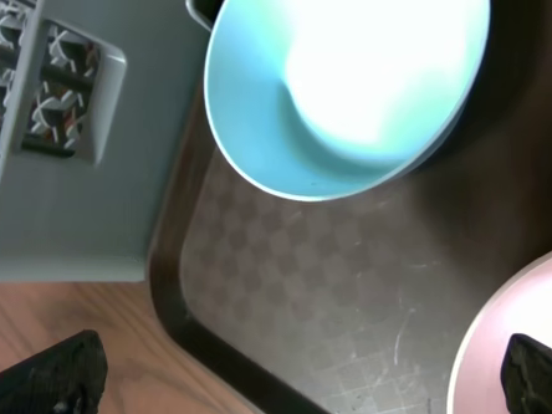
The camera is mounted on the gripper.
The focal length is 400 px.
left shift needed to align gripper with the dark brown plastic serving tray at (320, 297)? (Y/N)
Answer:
N
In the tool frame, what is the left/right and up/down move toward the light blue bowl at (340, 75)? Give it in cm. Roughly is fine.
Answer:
right 2 centimeters, up 5 centimeters
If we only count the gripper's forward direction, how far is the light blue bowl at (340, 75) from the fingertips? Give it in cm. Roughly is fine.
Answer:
14 centimeters
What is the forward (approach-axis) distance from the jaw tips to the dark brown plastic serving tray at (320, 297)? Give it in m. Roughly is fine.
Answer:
0.10 meters
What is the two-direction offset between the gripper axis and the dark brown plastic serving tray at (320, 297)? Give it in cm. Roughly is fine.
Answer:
right 1 centimeter, down 5 centimeters
